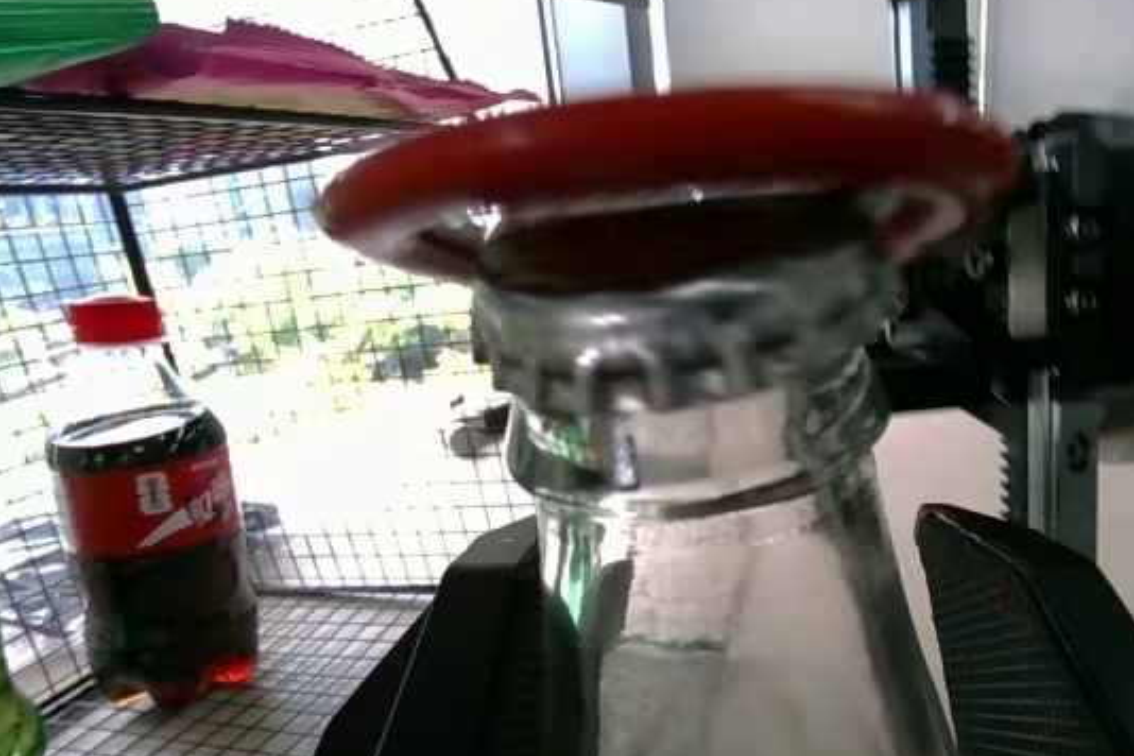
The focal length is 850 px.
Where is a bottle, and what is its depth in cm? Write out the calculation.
Position in the image: (149, 510)
Edge pixels: (106, 297), (188, 700)
Size in pixels = √((188 − 106)² + (700 − 297)²) = 411 px
True size ≈ 15.4 cm
Distance from the camera = focal length × true size ÷ size in pixels = 850 × 15.4 ÷ 411 = 31.8 cm
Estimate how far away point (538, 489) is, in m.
0.077
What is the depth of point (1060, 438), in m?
0.145
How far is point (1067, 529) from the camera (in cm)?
14.9
